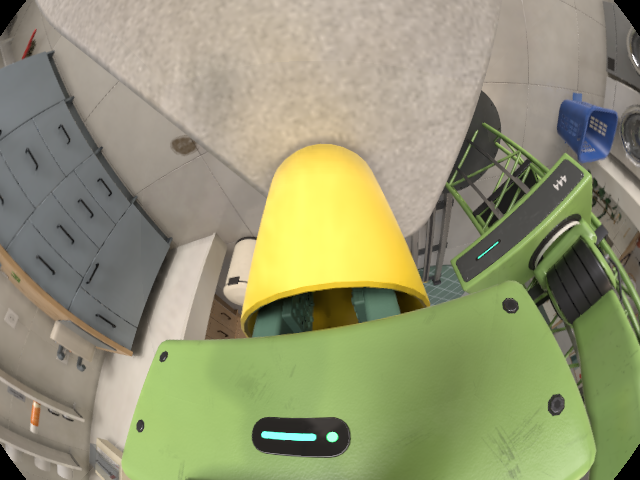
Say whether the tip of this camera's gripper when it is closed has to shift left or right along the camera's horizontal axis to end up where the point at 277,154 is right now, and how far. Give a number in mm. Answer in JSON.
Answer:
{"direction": "left", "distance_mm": 31}

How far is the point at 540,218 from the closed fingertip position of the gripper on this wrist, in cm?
40.6

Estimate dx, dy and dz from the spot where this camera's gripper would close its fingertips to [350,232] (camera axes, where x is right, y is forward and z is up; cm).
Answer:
(0.5, -7.6, -1.7)

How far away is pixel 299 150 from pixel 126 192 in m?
1.517

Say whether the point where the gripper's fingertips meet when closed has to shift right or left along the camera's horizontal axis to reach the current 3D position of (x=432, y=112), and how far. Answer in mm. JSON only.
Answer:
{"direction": "right", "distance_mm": 64}

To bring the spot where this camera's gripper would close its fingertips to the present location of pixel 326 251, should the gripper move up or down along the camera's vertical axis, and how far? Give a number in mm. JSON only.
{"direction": "down", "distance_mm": 22}

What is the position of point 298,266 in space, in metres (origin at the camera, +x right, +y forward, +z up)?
(-0.006, 0.062, -0.007)

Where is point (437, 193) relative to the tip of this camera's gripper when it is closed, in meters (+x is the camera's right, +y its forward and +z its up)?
(0.086, 0.013, 0.017)

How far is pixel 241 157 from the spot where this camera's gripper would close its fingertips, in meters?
0.065

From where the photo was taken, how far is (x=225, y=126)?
0.380ft

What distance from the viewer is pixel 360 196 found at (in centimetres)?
8.6

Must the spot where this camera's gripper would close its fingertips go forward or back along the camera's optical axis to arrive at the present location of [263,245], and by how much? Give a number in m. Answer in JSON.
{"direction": "back", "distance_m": 0.064}

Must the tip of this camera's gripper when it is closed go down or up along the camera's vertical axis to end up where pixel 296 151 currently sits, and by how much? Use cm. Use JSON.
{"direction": "up", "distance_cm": 3.3}

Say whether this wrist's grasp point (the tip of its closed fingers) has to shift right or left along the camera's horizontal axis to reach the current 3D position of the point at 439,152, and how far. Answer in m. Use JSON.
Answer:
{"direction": "right", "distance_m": 0.077}

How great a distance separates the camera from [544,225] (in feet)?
0.856

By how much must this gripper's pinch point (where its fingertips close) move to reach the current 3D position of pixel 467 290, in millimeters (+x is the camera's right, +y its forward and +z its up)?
(286, 233, -118)

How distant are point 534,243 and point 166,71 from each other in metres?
0.536

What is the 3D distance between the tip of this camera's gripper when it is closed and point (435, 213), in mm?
1351

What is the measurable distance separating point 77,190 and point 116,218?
11.54 inches

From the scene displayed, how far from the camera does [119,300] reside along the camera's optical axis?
2.700 ft
